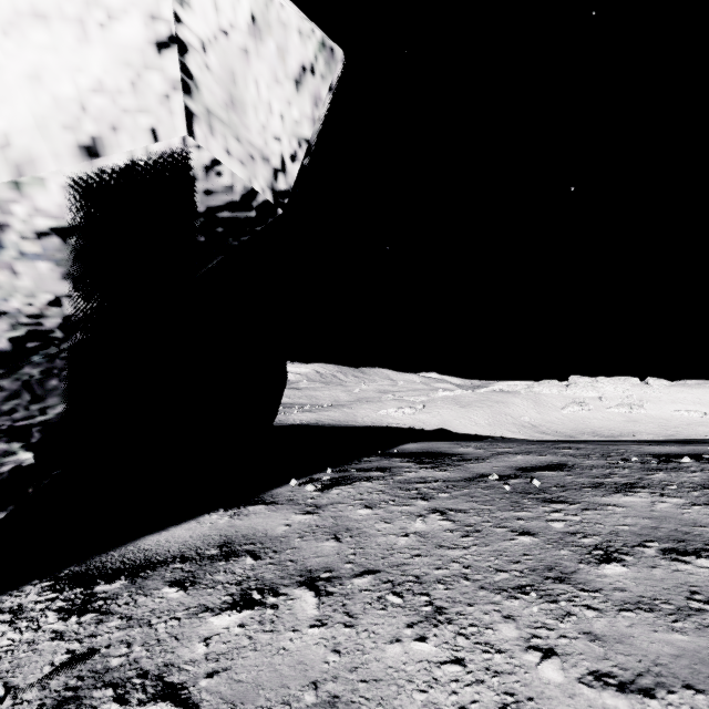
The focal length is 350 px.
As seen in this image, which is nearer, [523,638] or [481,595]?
[523,638]

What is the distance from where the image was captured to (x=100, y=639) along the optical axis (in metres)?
1.18

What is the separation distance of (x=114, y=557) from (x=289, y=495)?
1.13 meters

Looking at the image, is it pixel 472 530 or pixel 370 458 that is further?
pixel 370 458

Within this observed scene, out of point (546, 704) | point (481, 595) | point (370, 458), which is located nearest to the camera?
point (546, 704)

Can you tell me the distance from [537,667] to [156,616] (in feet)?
4.06

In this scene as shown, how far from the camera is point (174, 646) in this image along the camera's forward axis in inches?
43.3

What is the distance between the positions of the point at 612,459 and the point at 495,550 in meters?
2.14

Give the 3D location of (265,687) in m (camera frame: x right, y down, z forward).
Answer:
(-0.23, 0.84, 0.90)

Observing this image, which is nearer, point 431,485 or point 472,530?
point 472,530

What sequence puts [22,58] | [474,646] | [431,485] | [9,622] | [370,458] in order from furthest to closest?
[370,458] > [431,485] > [9,622] > [474,646] > [22,58]

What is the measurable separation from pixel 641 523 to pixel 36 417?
8.08 feet

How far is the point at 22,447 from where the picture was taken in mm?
1283

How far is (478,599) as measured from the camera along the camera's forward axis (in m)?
1.14

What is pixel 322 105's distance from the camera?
109 centimetres

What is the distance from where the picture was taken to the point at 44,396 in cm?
119

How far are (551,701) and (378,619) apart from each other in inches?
19.1

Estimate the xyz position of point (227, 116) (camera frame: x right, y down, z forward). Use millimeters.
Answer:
(-327, -612, 914)

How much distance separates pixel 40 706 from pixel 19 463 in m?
0.78

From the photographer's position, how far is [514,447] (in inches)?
154

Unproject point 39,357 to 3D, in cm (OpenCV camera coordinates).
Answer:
(-97, 1, 109)

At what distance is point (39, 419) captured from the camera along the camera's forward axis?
4.07 ft

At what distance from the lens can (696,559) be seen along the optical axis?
124 centimetres
